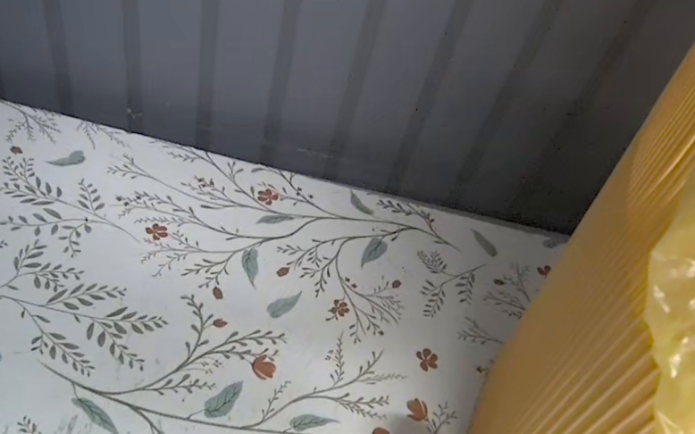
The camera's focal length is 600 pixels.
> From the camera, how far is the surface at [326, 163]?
53.7cm
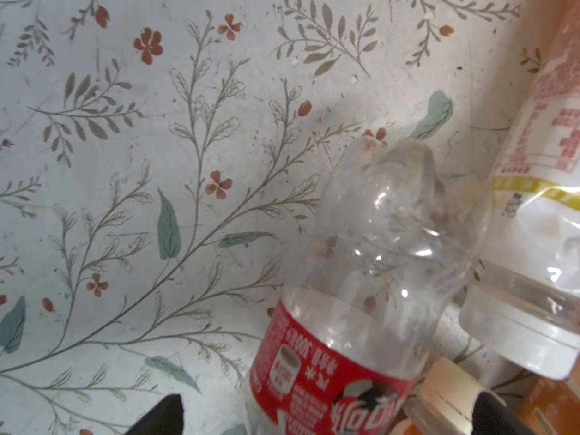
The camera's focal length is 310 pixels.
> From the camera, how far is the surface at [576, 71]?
9.5cm
